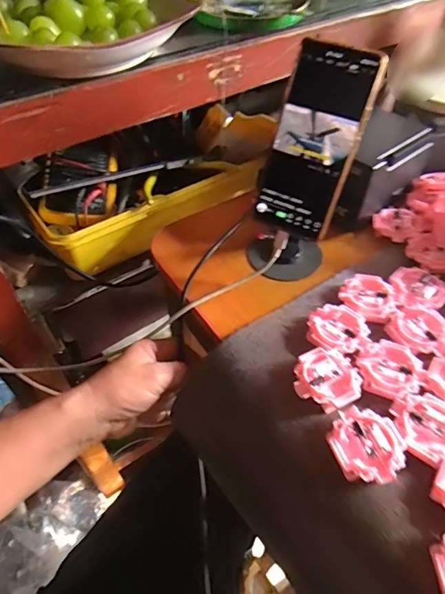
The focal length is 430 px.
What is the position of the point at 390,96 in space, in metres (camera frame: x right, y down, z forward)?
(0.236, -0.281, 0.605)

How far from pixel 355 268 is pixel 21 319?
1.244 feet

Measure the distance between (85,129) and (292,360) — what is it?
0.273 metres

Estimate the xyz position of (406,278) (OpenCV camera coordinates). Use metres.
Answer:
(0.187, -0.019, 0.438)

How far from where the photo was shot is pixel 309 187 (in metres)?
0.408

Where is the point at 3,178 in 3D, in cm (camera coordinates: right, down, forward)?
(-26.3, -14.3, 51.9)

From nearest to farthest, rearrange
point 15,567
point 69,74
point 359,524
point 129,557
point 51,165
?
1. point 359,524
2. point 69,74
3. point 129,557
4. point 51,165
5. point 15,567

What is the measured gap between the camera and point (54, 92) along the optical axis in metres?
0.359

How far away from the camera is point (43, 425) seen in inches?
14.38

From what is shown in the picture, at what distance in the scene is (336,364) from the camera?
1.204 feet

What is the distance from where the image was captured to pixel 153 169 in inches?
21.87

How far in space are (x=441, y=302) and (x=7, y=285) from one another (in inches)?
17.22

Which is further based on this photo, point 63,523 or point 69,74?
point 63,523

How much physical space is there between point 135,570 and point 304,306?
1.065ft

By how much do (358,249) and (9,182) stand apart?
1.398 ft

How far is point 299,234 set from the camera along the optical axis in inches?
16.72

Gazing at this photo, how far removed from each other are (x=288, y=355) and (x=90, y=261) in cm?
27.3

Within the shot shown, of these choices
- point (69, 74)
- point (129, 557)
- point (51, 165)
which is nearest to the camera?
point (69, 74)

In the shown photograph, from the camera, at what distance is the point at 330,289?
0.442 metres

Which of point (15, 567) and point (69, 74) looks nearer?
point (69, 74)

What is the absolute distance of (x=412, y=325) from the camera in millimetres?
398

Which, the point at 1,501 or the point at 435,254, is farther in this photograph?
the point at 435,254

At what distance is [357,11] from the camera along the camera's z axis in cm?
49.8
